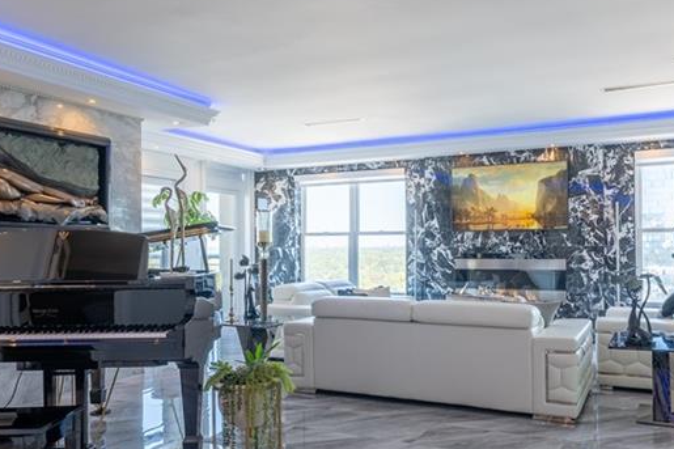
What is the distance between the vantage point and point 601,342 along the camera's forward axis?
17.8 feet

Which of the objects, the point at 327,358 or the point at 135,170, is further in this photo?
the point at 135,170

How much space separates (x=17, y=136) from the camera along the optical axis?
5454mm

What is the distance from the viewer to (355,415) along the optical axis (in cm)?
460

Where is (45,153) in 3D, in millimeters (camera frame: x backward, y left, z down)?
(-5644, 2424, -568)

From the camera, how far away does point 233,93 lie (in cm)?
660

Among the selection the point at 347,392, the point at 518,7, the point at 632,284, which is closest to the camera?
the point at 518,7

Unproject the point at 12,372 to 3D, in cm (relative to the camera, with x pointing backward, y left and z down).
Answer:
(-518, 254, 118)

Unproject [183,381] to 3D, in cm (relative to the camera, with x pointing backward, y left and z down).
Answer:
(-345, 81, 85)

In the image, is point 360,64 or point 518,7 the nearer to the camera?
point 518,7

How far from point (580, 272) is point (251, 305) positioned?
4306 mm

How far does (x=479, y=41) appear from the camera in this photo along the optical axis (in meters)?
4.94

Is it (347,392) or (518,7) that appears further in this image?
(347,392)

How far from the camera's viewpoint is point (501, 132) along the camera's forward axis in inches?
339

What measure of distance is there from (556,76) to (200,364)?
422cm

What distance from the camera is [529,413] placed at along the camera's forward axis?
4368 millimetres

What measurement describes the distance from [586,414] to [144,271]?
3.20m

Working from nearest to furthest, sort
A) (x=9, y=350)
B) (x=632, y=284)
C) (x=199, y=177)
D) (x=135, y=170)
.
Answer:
(x=9, y=350) → (x=135, y=170) → (x=632, y=284) → (x=199, y=177)

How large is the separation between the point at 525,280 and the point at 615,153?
1999mm

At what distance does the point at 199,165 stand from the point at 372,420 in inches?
233

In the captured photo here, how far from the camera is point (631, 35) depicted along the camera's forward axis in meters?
4.72

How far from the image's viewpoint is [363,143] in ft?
31.6

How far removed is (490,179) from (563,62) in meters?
3.61
